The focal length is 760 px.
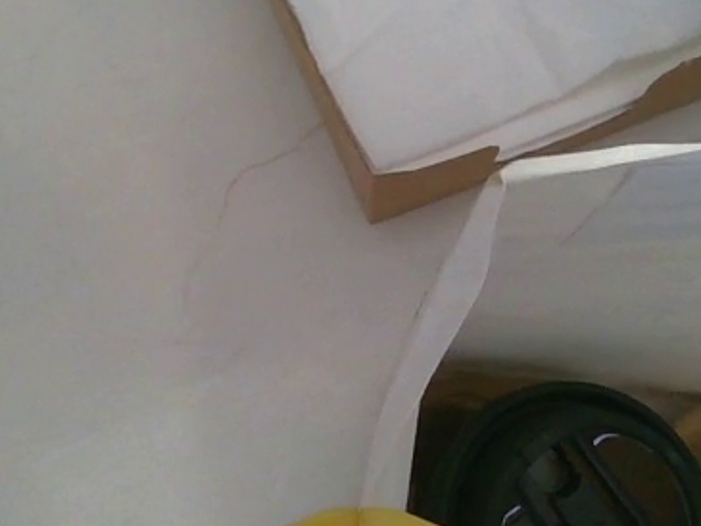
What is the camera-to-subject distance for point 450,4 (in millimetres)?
380

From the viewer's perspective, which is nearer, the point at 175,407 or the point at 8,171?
the point at 175,407

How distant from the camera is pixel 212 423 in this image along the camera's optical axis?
357 mm

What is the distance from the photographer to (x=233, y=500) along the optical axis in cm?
34.6

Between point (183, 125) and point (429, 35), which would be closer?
point (429, 35)

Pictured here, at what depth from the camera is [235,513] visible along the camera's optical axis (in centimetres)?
34.4

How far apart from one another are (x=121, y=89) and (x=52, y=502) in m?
0.22

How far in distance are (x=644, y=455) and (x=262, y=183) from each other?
24.4 centimetres

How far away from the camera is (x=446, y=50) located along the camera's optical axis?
371mm

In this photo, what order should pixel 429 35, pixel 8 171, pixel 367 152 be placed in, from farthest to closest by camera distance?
pixel 8 171
pixel 429 35
pixel 367 152

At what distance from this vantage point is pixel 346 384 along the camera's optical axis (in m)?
0.36

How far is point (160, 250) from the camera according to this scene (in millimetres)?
386

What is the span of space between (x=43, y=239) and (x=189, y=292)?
0.08 metres

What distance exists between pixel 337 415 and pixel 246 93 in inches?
7.17

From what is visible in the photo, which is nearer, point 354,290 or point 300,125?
point 354,290

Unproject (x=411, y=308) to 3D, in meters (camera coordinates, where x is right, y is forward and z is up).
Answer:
(0.030, 0.374, -0.022)

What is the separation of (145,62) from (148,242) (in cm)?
10.8

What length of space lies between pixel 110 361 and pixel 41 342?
1.45 inches

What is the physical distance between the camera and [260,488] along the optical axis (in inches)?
13.67

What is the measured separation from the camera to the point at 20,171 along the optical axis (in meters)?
0.40

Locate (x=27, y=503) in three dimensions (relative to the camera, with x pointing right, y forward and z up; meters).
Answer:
(-0.149, 0.346, -0.111)

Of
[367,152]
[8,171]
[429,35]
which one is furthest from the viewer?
[8,171]

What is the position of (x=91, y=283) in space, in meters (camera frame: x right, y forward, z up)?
(-0.131, 0.381, -0.010)
